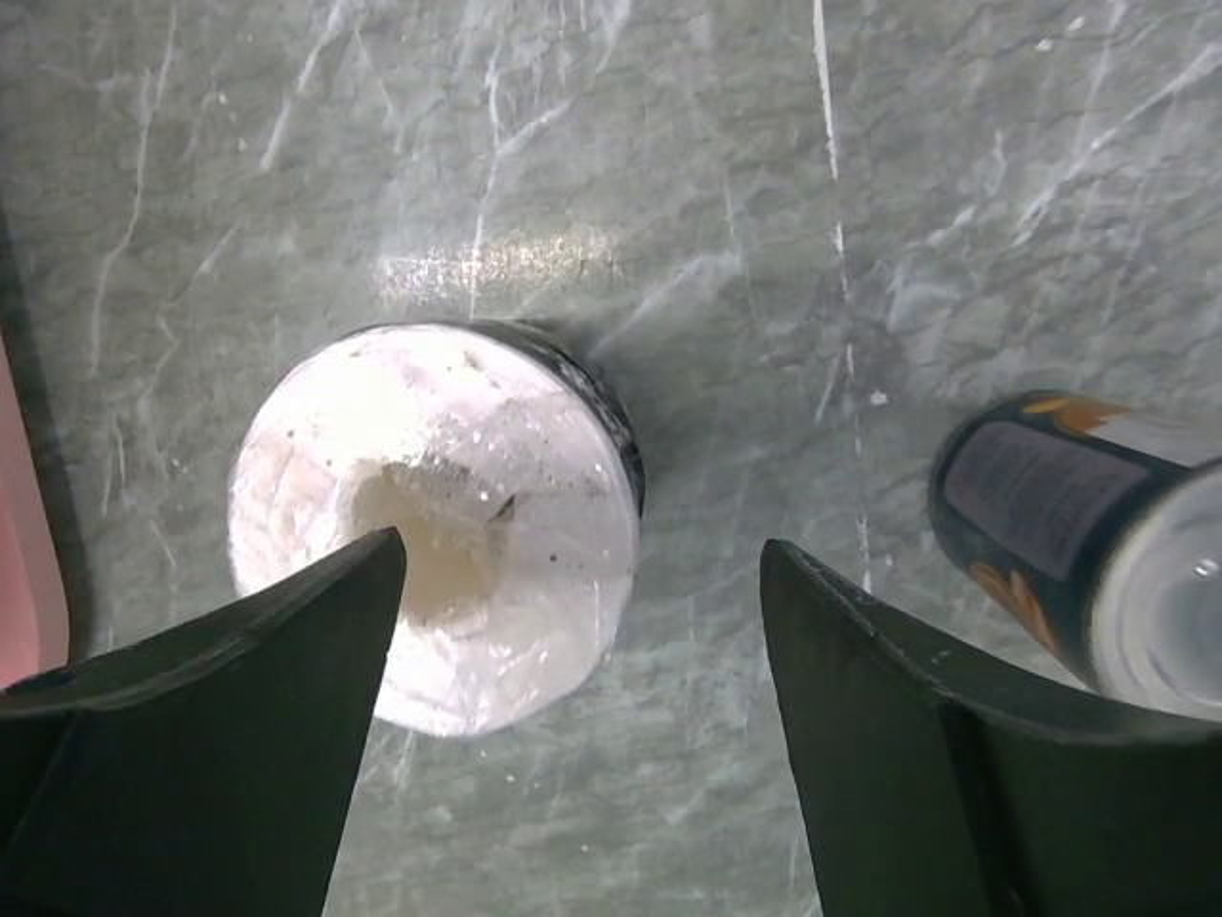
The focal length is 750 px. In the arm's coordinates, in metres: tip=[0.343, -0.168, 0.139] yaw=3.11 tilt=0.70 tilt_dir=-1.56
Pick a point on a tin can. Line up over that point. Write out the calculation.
Tin can: at (1075, 505)
Where the gripper would land: (584, 531)
Offset right in the picture ≈ 0.119 m
Offset up in the picture ≈ 0.003 m
Picture right, in the arm's axes = (cos(yaw), sin(yaw)) = (cos(3.11), sin(3.11)) = (-1.000, 0.032)
Picture up, in the arm's axes = (-sin(yaw), cos(yaw)) = (-0.032, -1.000)
Move = offset right · picture right + offset up · picture up = 0.119 · (-1.000, 0.032) + 0.003 · (-0.032, -1.000) = (-0.119, 0.001) m
Goal = tip + move = (0.343, -0.168) + (-0.119, 0.001) = (0.224, -0.167) m
Length of the move = √((-0.119)² + 0.001²) = 0.119 m
Already lined up (within 0.02 m)? 0.119 ≥ 0.02, so no
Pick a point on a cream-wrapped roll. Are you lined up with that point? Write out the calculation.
Cream-wrapped roll: at (430, 430)
Where the gripper would land: (584, 531)
Offset right in the picture ≈ -0.032 m
Offset up in the picture ≈ 0.023 m
Picture right, in the arm's axes = (cos(yaw), sin(yaw)) = (cos(3.11), sin(3.11)) = (-1.000, 0.032)
Picture up, in the arm's axes = (-sin(yaw), cos(yaw)) = (-0.032, -1.000)
Move = offset right · picture right + offset up · picture up = -0.032 · (-1.000, 0.032) + 0.023 · (-0.032, -1.000) = (0.031, -0.024) m
Goal = tip + move = (0.343, -0.168) + (0.031, -0.024) = (0.374, -0.192) m
Length of the move = √(0.031² + (-0.024)²) = 0.039 m
Lined up (within 0.02 m)? 0.039 ≥ 0.02, so no
